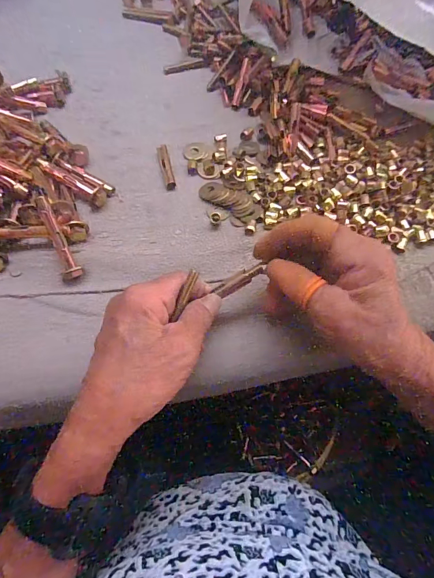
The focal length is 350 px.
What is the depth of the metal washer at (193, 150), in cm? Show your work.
Edges: (182, 152), (206, 152)
Physical span ≈ 2.3 cm
Span in the image = 206 - 182 = 24 px
Distance = focal length · physical span / span in the image = 350 · 2.3 / 24 = 33.5 cm
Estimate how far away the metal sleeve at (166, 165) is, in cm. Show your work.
Edges: (160, 145), (171, 190)
Physical span ≈ 4.4 cm
Span in the image = √((171 - 160)² + (190 - 145)²) = 46 px
Distance = focal length · physical span / span in the image = 350 · 4.4 / 46 = 33.5 cm
